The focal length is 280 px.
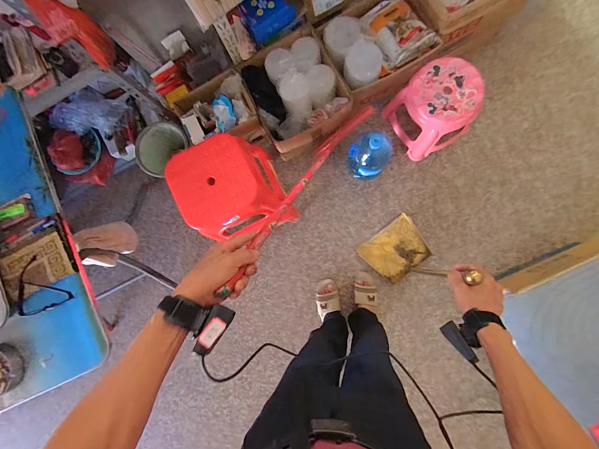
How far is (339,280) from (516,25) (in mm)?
1404

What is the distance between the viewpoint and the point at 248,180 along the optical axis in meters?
0.856

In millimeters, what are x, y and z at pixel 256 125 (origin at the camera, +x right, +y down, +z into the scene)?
(-173, -396, 1105)

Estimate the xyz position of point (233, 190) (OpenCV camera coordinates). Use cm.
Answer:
(-20.3, -10.7, 86.1)

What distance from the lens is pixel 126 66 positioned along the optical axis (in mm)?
1198

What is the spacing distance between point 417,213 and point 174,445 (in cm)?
154.3

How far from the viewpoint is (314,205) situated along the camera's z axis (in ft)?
4.276

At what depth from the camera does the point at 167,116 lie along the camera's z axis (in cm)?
118.2

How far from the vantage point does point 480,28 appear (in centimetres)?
132.8

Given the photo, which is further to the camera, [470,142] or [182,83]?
[470,142]

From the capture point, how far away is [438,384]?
3.955ft

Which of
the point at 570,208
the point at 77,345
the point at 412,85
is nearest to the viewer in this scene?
the point at 77,345

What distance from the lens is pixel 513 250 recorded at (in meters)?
1.175

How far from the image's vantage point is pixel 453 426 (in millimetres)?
1239

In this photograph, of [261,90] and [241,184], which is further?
[261,90]

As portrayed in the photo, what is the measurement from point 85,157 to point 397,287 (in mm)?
1570

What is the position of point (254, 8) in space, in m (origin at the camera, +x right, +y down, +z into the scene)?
(-0.163, -0.780, 0.998)

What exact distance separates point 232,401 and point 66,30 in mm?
1457

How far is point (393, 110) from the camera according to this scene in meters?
1.188

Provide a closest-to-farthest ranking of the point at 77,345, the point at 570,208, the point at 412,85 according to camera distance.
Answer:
1. the point at 77,345
2. the point at 412,85
3. the point at 570,208

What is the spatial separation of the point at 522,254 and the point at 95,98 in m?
1.984

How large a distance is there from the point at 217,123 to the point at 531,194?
1362mm

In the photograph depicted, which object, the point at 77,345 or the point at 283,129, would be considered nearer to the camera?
the point at 77,345
